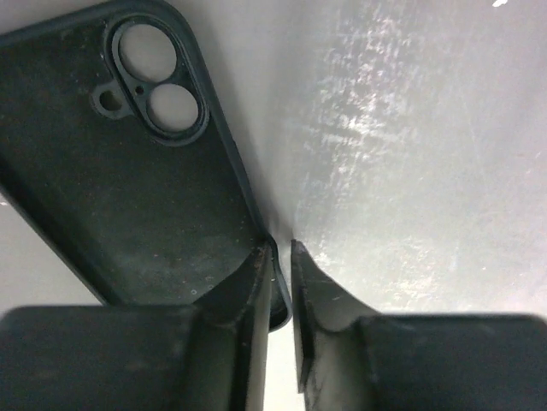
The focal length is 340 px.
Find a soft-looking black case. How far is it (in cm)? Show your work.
Pixel: (147, 209)
Endpoints: (31, 224), (234, 144)
Apparent size = sqrt((234 - 31)^2 + (224 - 144)^2) = 218 px
Actual size: about 8.5 cm
Depth = focal length * actual size / apparent size = 340 * 8.5 / 218 = 13.3 cm
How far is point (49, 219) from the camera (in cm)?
12.8
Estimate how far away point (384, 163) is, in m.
0.136
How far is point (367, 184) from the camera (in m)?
0.141
